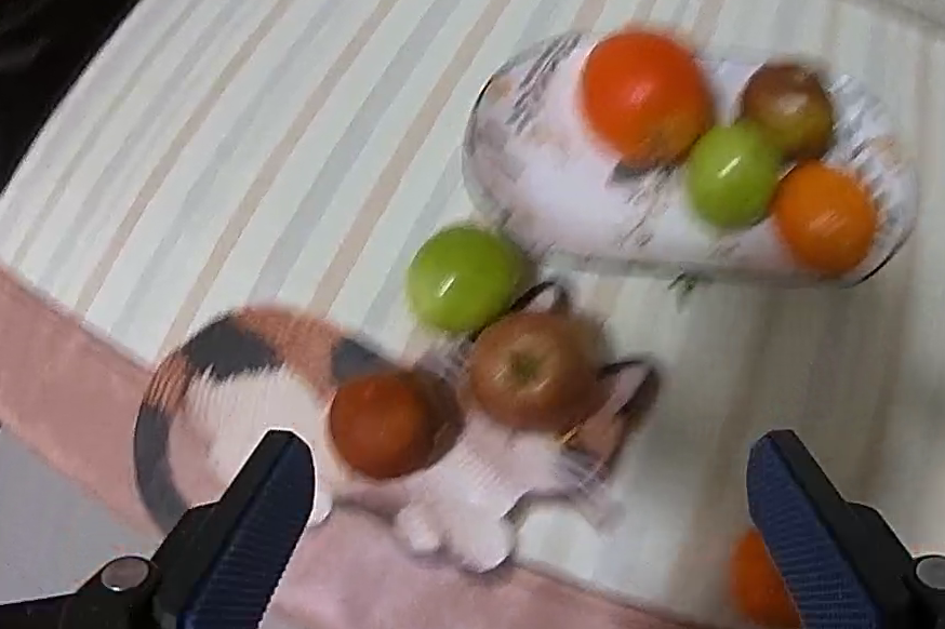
For a vector drawn from the smaller orange near <753, 579> to the brown apple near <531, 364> in image coordinates, does its horizontal component point left or right?
left
To tow the brown apple farther from the smaller orange near <753, 579>, which way should the robot drag it, right or left?
left
If you convert top-origin pixel y to y-up coordinates using y' = height - y, which has the larger y', the brown apple or the smaller orange near <753, 579>?
the brown apple
